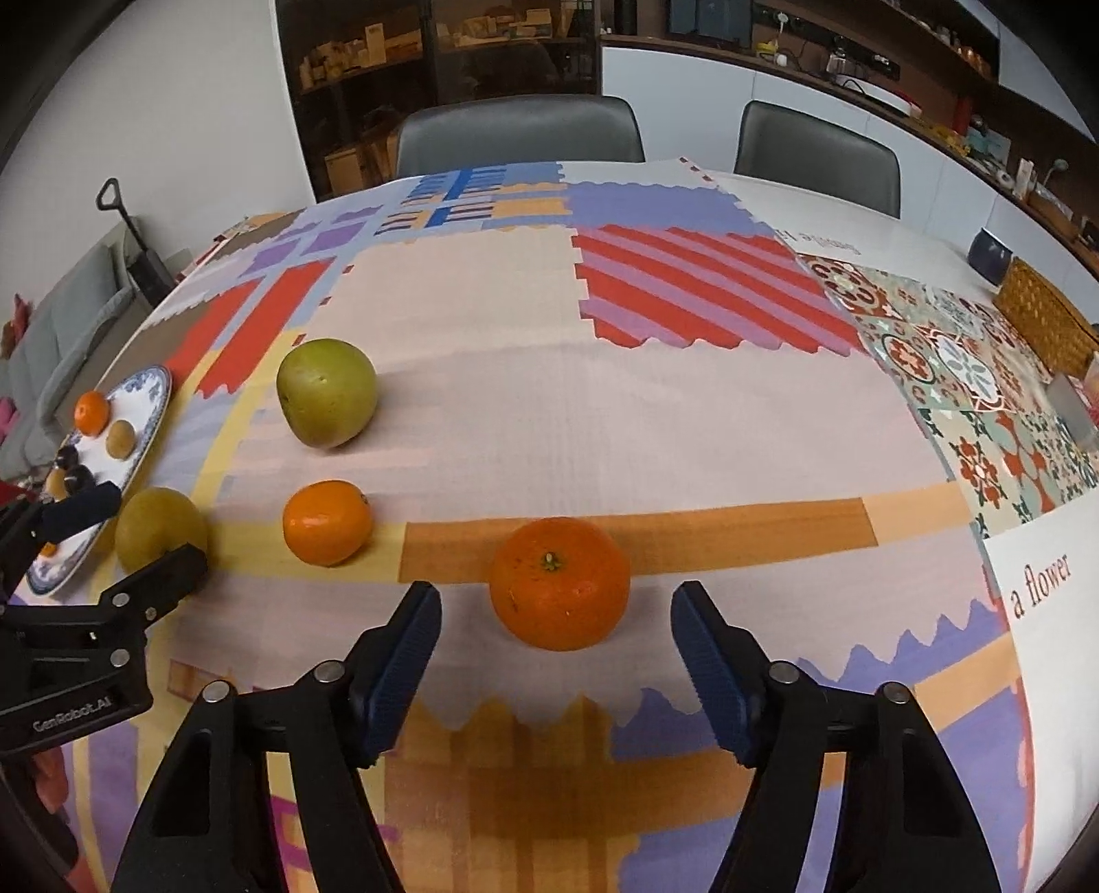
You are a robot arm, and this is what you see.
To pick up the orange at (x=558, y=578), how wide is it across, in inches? 1.6 in
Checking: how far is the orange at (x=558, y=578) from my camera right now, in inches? 4.3 in
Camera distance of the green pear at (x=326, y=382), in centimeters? 15.0 cm
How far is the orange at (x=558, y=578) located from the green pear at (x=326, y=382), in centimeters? 12.0 cm
